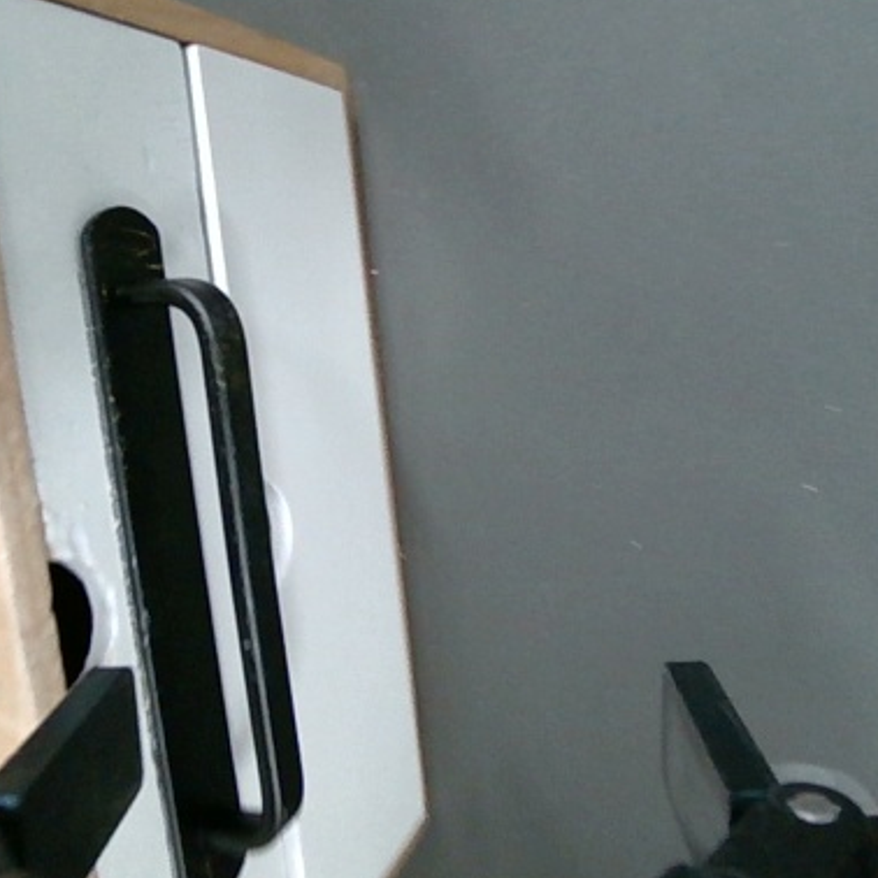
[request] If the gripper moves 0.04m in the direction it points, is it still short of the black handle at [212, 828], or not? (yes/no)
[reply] yes
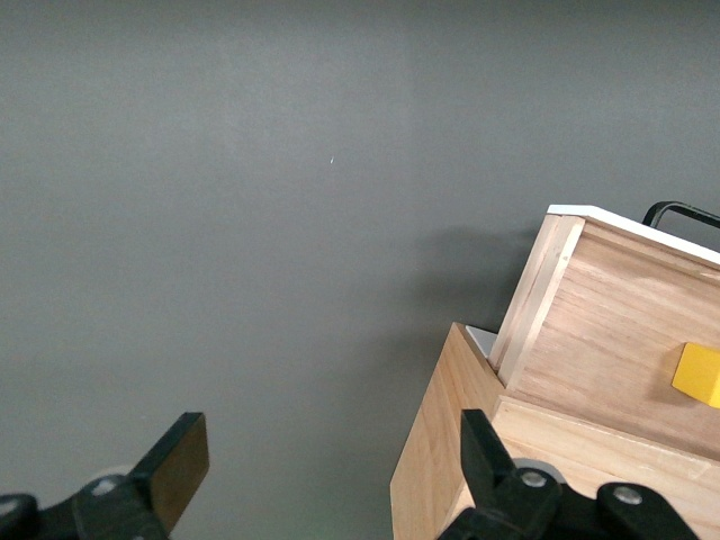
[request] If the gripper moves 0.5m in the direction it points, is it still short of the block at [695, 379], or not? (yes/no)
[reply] no
